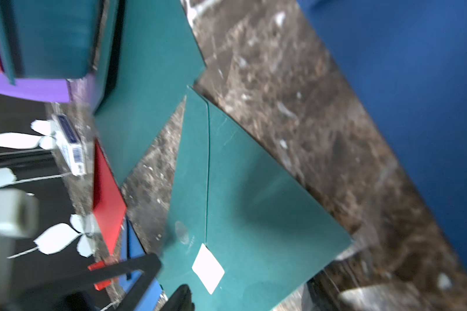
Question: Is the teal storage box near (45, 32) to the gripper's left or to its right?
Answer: left

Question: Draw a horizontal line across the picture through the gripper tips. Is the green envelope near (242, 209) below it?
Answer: no

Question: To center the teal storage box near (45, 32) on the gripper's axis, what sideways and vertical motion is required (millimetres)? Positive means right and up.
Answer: [-160, 116]

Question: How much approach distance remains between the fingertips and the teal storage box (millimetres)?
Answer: 124

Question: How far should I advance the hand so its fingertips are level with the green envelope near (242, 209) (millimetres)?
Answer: 32

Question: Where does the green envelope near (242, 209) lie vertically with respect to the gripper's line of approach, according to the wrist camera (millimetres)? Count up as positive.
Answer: 23

